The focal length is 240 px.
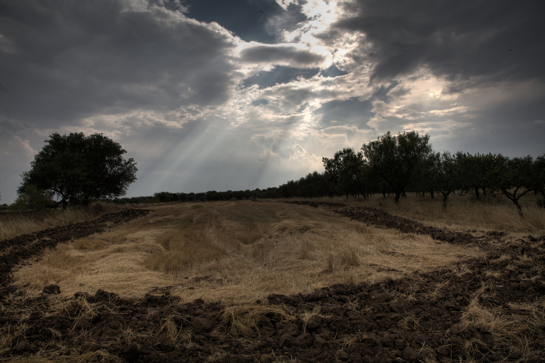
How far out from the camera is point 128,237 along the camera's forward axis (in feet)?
39.8

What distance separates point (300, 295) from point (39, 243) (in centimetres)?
1169

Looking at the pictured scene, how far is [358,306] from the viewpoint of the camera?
464 centimetres

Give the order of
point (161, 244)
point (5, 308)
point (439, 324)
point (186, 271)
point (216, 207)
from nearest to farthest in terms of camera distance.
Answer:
1. point (439, 324)
2. point (5, 308)
3. point (186, 271)
4. point (161, 244)
5. point (216, 207)

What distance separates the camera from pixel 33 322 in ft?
13.5

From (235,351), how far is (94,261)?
23.4 ft

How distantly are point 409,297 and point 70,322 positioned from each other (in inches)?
241

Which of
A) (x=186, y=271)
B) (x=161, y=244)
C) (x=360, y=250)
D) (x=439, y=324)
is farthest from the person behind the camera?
(x=161, y=244)

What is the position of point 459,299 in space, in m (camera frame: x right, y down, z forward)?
(3.51, 2.21, 4.57)

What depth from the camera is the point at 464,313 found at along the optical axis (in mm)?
4066

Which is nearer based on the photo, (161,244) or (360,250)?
(360,250)

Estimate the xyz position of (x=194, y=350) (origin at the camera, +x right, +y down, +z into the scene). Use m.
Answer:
(-1.11, 2.40, 3.47)

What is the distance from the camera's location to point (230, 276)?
686cm

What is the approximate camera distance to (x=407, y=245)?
927 centimetres

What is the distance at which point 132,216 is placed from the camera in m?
22.8

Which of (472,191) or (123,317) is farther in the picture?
(472,191)

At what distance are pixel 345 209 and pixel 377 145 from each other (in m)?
8.95

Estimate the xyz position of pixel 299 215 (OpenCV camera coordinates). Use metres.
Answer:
(2.23, 2.85, 20.39)

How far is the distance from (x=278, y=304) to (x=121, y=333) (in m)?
2.65

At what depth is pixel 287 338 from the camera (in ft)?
11.7

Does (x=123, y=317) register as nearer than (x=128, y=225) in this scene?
Yes

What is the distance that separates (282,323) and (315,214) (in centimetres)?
1751

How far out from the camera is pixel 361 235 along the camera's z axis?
1176cm
